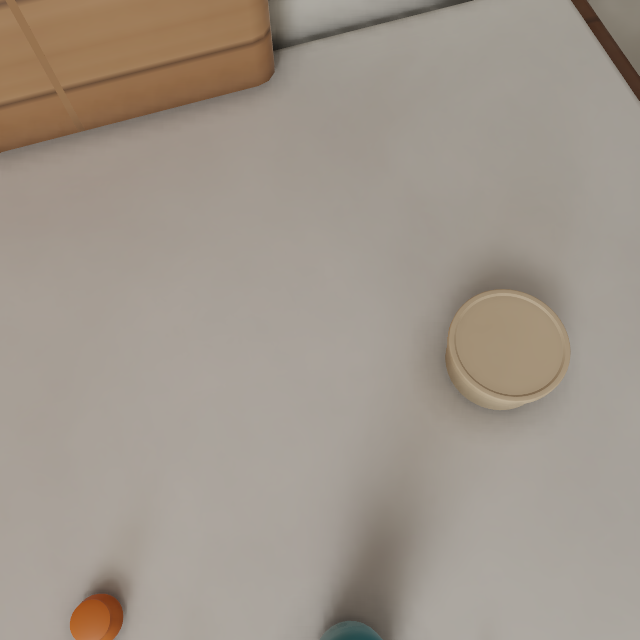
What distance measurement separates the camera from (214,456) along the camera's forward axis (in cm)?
59.6

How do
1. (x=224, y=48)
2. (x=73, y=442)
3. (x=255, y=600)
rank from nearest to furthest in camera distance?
(x=255, y=600) → (x=73, y=442) → (x=224, y=48)

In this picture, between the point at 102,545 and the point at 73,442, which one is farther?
the point at 73,442

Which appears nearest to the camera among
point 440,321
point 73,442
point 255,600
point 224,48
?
point 255,600

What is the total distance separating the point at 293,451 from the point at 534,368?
0.793 feet

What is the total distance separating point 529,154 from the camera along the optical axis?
73.0cm

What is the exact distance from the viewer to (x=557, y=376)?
0.57 meters

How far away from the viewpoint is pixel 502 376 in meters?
0.57

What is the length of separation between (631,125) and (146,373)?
63.9cm

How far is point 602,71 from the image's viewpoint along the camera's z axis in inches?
30.67

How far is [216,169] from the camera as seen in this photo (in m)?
0.73

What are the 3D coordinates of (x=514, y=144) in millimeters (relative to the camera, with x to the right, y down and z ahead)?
(233, -211, 736)

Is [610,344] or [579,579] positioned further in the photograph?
[610,344]

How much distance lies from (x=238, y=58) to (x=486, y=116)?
1.010 ft

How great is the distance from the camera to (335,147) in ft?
2.42

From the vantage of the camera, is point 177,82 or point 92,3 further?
point 177,82

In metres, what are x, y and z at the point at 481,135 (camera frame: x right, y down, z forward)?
(0.195, -0.223, 0.742)

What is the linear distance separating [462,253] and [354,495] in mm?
288

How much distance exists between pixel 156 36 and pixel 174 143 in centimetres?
12.1

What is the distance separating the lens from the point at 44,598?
548mm

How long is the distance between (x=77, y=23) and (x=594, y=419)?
65.3cm

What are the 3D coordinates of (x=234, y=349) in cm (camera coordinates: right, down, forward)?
(-8.9, 3.1, 63.8)

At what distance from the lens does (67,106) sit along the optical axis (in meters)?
0.71
